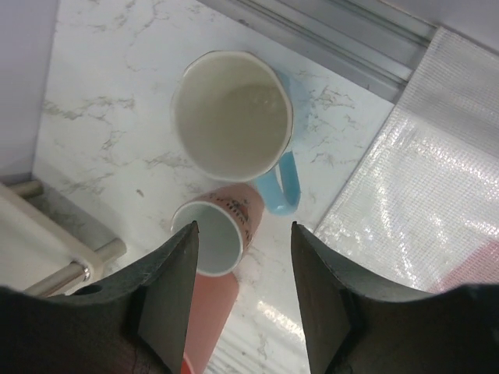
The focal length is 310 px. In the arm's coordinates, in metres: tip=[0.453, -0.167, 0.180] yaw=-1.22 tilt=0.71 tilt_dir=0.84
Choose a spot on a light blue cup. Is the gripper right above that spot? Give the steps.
Light blue cup: pixel (221, 130)
Going straight down, the gripper lands at: (280, 196)
Offset right in the image ≈ -0.054 m
Offset up in the image ≈ 0.042 m
Image right, in the arm's axes = (cos(yaw), sin(yaw)) = (cos(-1.22), sin(-1.22)) = (0.344, -0.939)
Image up, in the arm's axes = (-sin(yaw), cos(yaw)) = (0.939, 0.344)
Move = offset right · image right + offset up · image up = -0.054 · (0.344, -0.939) + 0.042 · (0.939, 0.344) = (0.021, 0.065) m
Target = tip + move = (0.453, -0.167) + (0.021, 0.065) = (0.474, -0.102) m
Length of the move = √(0.021² + 0.065²) = 0.068 m
Lined up (within 0.02 m)? 0.068 ≥ 0.02, so no
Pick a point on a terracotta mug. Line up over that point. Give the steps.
Terracotta mug: pixel (228, 213)
Going straight down, the gripper lands at: (280, 196)
Offset right in the image ≈ -0.045 m
Offset up in the image ≈ -0.022 m
Image right, in the arm's axes = (cos(yaw), sin(yaw)) = (cos(-1.22), sin(-1.22)) = (0.344, -0.939)
Image up, in the arm's axes = (-sin(yaw), cos(yaw)) = (0.939, 0.344)
Move = offset right · image right + offset up · image up = -0.045 · (0.344, -0.939) + (-0.022) · (0.939, 0.344) = (-0.036, 0.035) m
Target = tip + move = (0.453, -0.167) + (-0.036, 0.035) = (0.417, -0.132) m
Length of the move = √((-0.036)² + 0.035²) = 0.050 m
Lined up before moving (within 0.02 m)? 0.050 ≥ 0.02, so no
